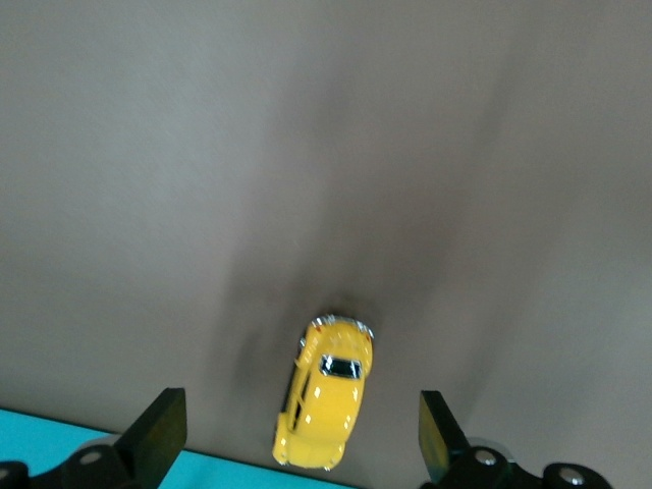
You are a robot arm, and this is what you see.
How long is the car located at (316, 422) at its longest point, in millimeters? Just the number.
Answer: 101
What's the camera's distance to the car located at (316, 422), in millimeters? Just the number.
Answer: 230
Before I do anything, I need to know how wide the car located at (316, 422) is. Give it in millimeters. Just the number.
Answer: 45
